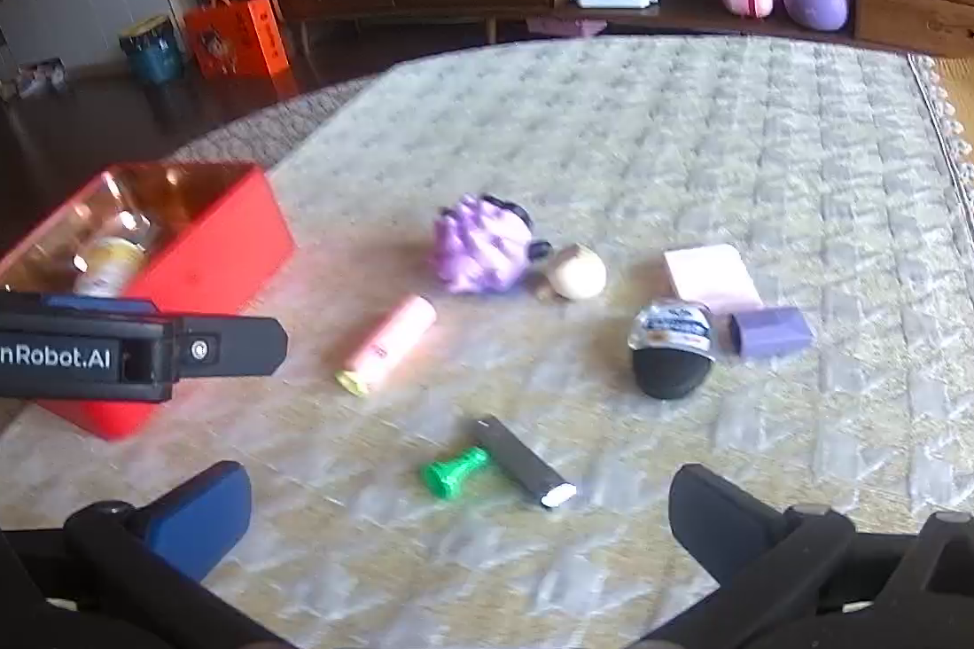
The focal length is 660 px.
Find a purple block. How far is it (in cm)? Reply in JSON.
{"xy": [769, 332], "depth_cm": 27.1}
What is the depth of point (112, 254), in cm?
37.2
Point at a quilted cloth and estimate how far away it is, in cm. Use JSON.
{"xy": [809, 156], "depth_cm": 39.3}
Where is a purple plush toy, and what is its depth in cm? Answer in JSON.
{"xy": [484, 236], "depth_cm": 32.2}
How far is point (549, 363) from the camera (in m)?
0.304
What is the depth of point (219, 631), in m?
0.059
